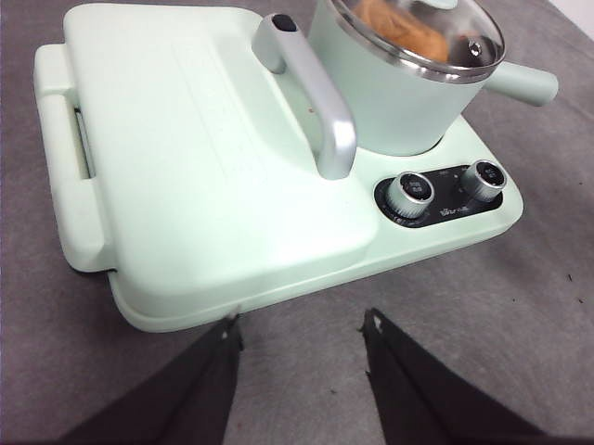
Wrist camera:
Prompt: How much more remote from the camera is the point at <454, 345> than the point at <154, 128>, in cm? Round it. Reply in plain English.
Response: Around 7 cm deeper.

Prompt: Tell me the distance from the viewpoint to the orange-brown potato seen at <401, 26>. I need it in cm. Round it. Reply in plain English.
Response: Looks like 34 cm.

Prompt: How far is the point at <135, 14> from where the picture was taken, in cm? Round it. Reply in plain English.
Response: That's 33 cm.

Prompt: How far away from the viewer does the point at <116, 119> sit, in cm? Round it. Reply in plain English.
Response: I'd say 27 cm.

Prompt: Which one's further back, the point at <94, 300> or the point at <271, 278>? Reply in plain English.
Response: The point at <94, 300> is further.

Prompt: Can you estimate how far the point at <154, 128> is from the orange-brown potato seen at <401, 26>, in cm? Round it. Reply in plain English.
Response: Best guess: 21 cm.

Prompt: Not the pixel distance, the real one: how far is the point at <271, 278> from the point at <94, 300>, in cm? Round it. Reply in plain English.
Response: It comes to 13 cm.

